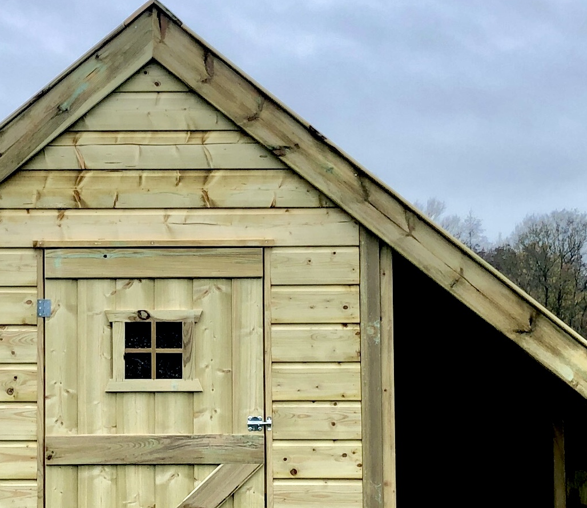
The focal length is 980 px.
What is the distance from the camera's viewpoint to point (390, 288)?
6412 millimetres

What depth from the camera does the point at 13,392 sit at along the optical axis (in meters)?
6.04

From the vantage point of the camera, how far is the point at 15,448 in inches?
236

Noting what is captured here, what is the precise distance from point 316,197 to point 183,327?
119cm

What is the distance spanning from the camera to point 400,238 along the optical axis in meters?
6.29

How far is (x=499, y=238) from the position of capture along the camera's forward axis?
153 feet

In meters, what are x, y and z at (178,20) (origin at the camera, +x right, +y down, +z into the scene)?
(-0.74, -1.47, 6.41)

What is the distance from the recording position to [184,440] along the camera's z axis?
237 inches

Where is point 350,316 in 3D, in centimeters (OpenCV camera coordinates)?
(36, 41, 631)

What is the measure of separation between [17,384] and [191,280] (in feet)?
4.20

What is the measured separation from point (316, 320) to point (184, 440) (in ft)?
3.72

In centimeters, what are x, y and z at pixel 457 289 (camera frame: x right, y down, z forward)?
(101, 23, 621)

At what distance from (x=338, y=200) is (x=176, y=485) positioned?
6.78ft

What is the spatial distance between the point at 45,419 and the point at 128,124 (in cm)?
195

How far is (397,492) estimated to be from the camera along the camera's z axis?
9.12m

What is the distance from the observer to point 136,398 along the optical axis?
6079 millimetres

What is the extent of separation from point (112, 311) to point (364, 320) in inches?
63.0

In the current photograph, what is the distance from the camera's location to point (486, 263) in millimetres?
5933
